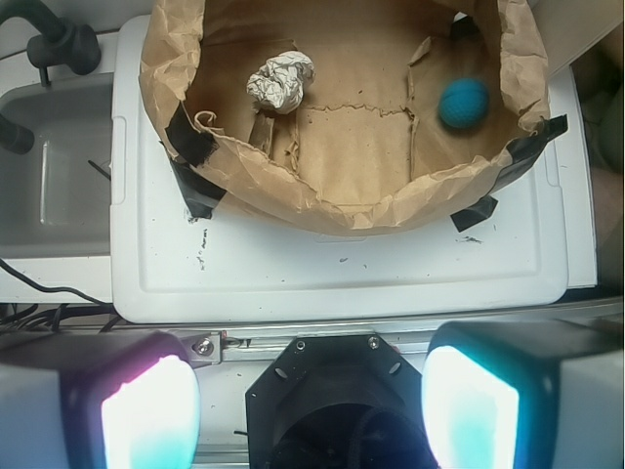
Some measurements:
Question: What gripper opening do I need for the ball at <464, 103> in meters?
Answer: 0.041

Question: How long would a straight line from the wood chip at <262, 128> to the ball at <464, 103> be in meters?
Answer: 0.172

Question: Please determine how far apart the grey tub at <49, 166> and the wad at <281, 80> are. Answer in meters.
Answer: 0.269

Question: What's the distance to the wad at <281, 80> from the camera position in meters?
Answer: 0.247

Question: The grey tub at <49, 166> and the wood chip at <262, 128>: which is further from the camera?
Answer: grey tub

